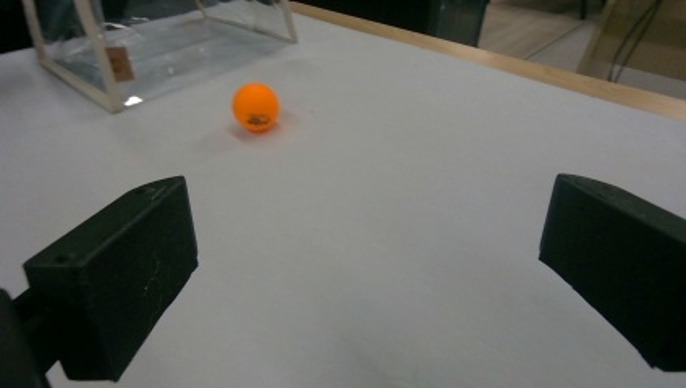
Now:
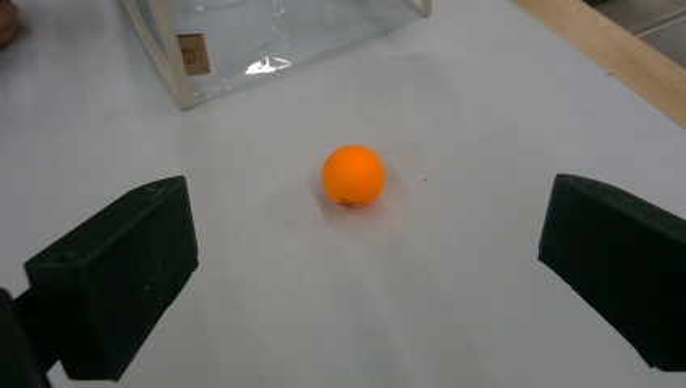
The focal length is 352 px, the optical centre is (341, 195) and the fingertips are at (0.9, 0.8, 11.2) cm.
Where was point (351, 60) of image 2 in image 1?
[245, 69]
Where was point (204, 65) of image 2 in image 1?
[129, 72]
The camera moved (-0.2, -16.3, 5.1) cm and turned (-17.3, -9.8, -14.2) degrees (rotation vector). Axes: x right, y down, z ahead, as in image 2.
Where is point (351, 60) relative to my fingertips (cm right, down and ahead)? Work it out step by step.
Same point in image 1: (245, 69)
Lens distortion: small
Corrected for the turn = (245, 69) rotated by (17.3, 9.8, 14.2) degrees = (349, -80)
Parallax in y = -80 - 60 = -140 px
Pixels from centre = -80 - 195 = -275 px
Depth = (focal length * move down - pixels from centre * move ahead) / parallax = (352 * (-16.3) - (-275) * 5.1) / (-140) = (-5737.6 - (-1402.5)) / (-140) = -4335.1 / (-140) = 31.0 cm
Right of the camera = (x - centre x) * depth / focal length = (351 - 341) * 31.0 / 352 = 0.9 cm
Down from the camera = (y - centre y) * depth / focal length = (60 - 195) * 31.0 / 352 = -11.9 cm
Offset = (right, down, depth) - fingertips = (0.9, -11.9, 31.0) - (0.9, 0.8, 11.2) = (0.0, -12.7, 19.8) cm
Would the fingertips close on that exact spot? no
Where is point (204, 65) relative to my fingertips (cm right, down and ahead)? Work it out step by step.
Same point in image 1: (129, 72)
Lens distortion: small
Corrected for the turn = (129, 72) rotated by (17.3, 9.8, 14.2) degrees = (226, -98)
Parallax in y = -98 - 65 = -163 px
Pixels from centre = -98 - 195 = -293 px
Depth = (focal length * move down - pixels from centre * move ahead) / parallax = (352 * (-16.3) - (-293) * 5.1) / (-163) = (-5737.6 - (-1494.3)) / (-163) = -4243.3 / (-163) = 26.0 cm
Right of the camera = (x - centre x) * depth / focal length = (204 - 341) * 26.0 / 352 = -10.1 cm
Down from the camera = (y - centre y) * depth / focal length = (65 - 195) * 26.0 / 352 = -9.6 cm
Offset = (right, down, depth) - fingertips = (-10.1, -9.6, 26.0) - (0.9, 0.8, 11.2) = (-11.0, -10.4, 14.8) cm
Would the fingertips close on that exact spot? no
